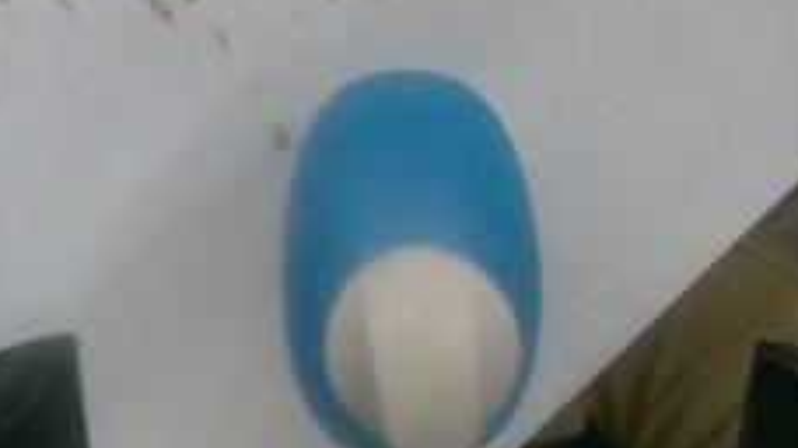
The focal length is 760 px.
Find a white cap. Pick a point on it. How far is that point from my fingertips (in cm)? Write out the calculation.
Where the fingertips would meet: pixel (397, 369), depth ≈ 11.4 cm
White cap: pixel (421, 323), depth ≈ 11.9 cm
Ahead = object depth - fingertip depth = 11.9 - 11.4 = 0.5 cm
Right of the fingertips ≈ 0.4 cm
Down from the fingertips ≈ -0.7 cm
Distance = sqrt(ahead^2 + right^2 + down^2) = sqrt(0.5^2 + 0.4^2 + (-0.7)^2) = 0.9 cm
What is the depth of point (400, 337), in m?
0.118
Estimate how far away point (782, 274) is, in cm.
44.1
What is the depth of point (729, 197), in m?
0.304
